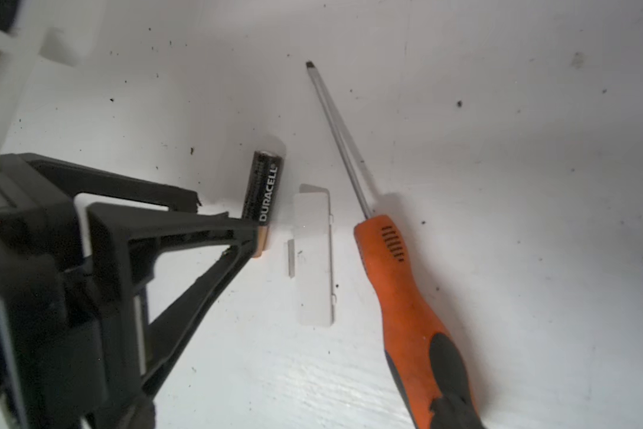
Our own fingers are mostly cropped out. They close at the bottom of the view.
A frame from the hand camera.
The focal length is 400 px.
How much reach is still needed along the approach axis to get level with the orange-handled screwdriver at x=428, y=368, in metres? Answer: 0.033
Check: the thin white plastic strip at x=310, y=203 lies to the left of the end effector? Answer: no
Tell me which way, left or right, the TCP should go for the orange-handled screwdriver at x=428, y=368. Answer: right
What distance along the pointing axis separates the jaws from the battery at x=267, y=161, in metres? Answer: 0.114
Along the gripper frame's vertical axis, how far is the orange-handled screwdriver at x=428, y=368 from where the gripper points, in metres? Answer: 0.022 down
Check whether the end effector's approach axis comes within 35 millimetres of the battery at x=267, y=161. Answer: yes
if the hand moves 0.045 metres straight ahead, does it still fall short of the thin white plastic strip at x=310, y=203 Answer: yes
